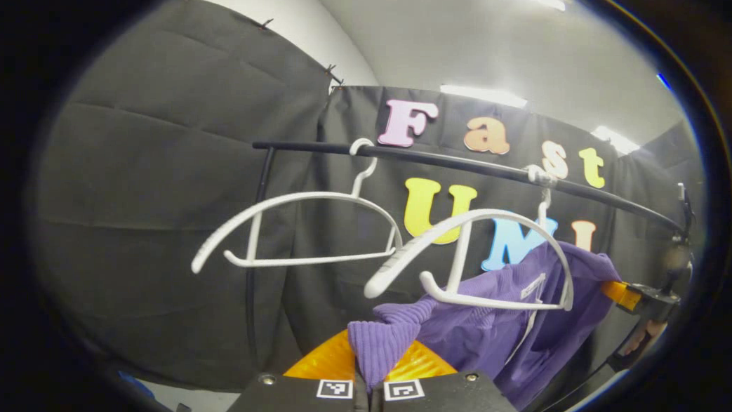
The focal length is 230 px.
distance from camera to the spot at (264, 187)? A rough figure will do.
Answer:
422 millimetres
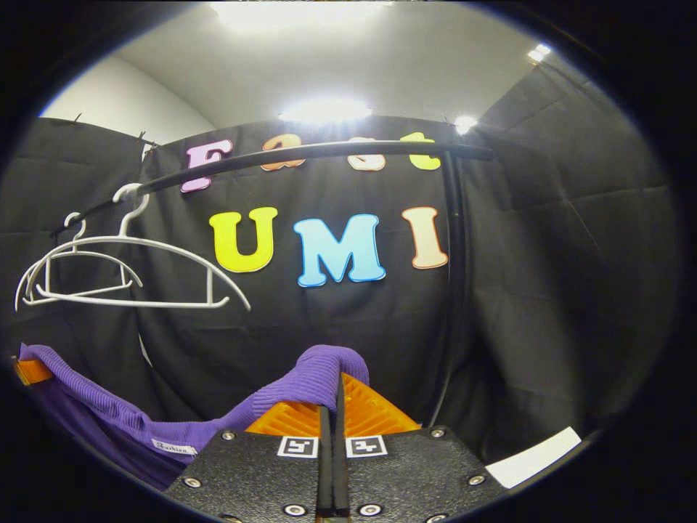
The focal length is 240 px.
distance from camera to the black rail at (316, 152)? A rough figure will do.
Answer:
231 millimetres
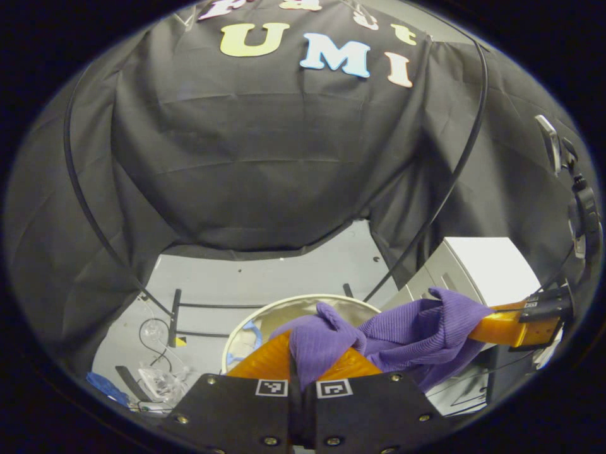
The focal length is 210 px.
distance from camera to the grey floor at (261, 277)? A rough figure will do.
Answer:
891 millimetres
